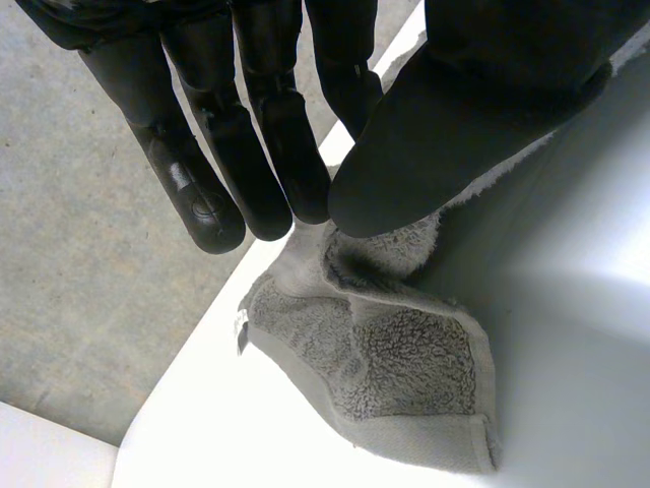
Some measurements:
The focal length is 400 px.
Which is at less depth: point column 106, row 258 or point column 175, row 467? point column 175, row 467
What distance is there between point column 253, row 368 and point column 47, row 287 in centimeters? Number only. 42.0
Which of these two is further from the camera: point column 253, row 368, point column 125, row 428? point column 125, row 428
